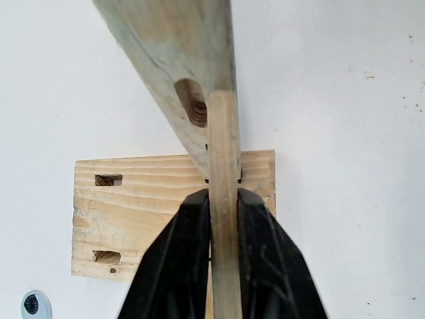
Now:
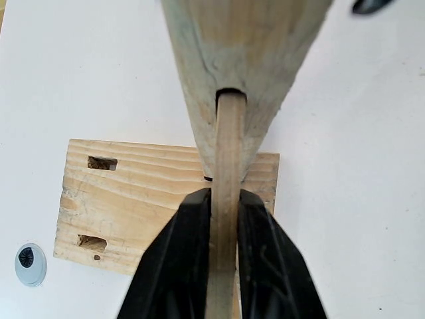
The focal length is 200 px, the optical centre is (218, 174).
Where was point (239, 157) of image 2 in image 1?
moved
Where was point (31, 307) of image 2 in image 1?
out of view
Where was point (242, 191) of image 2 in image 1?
on the gripper
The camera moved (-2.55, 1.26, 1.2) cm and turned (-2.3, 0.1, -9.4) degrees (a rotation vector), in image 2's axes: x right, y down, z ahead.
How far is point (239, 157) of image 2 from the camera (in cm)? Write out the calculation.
In image 1: it moved, so can't triangulate
Depth by eye ≈ 7.9 cm
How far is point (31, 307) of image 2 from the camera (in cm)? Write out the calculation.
In image 1: out of view, so can't triangulate
Depth by eye ≈ 23.4 cm
